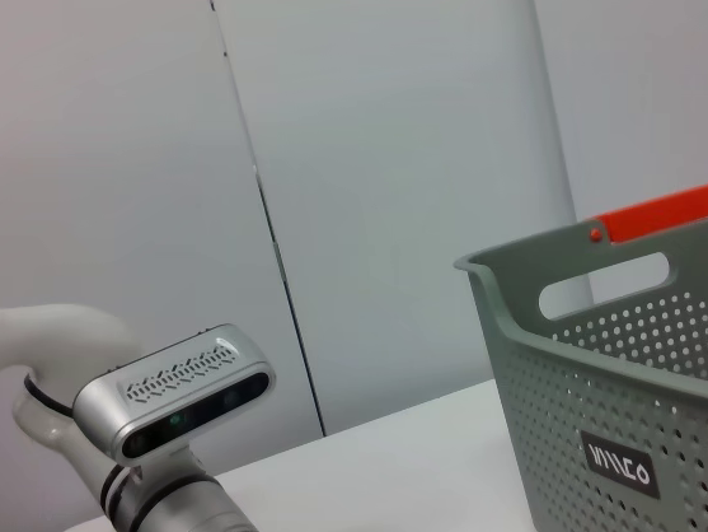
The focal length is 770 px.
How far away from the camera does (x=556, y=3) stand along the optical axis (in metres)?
0.852

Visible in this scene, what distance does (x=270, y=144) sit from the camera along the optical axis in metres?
0.856

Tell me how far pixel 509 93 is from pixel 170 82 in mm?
387

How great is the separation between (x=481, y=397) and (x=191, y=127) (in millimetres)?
425

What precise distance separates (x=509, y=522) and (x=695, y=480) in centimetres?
24.9

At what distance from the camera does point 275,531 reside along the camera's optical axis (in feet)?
2.091

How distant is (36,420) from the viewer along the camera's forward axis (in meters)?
0.517

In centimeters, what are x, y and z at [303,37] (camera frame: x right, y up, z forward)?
(-5.6, 25.2, 85.0)

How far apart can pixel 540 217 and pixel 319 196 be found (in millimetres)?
274

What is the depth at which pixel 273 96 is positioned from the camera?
85.1 centimetres

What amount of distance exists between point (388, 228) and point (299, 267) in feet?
0.374

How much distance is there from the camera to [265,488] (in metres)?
0.730

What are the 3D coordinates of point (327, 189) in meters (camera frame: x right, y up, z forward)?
(-0.030, 0.088, 0.876)

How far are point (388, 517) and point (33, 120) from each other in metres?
0.530

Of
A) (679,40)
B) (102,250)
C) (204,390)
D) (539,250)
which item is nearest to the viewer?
(204,390)

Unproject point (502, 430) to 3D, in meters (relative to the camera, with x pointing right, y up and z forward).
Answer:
(0.140, -0.155, 0.724)

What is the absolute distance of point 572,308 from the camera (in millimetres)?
953

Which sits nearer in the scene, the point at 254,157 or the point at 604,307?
the point at 604,307

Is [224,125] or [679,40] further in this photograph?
[224,125]

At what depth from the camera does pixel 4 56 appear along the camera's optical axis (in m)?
0.786

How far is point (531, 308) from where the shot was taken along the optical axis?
21.67 inches

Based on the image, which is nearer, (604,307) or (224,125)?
(604,307)

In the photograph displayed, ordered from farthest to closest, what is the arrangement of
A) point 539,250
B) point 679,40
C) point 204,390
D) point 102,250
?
point 102,250 > point 679,40 > point 539,250 > point 204,390
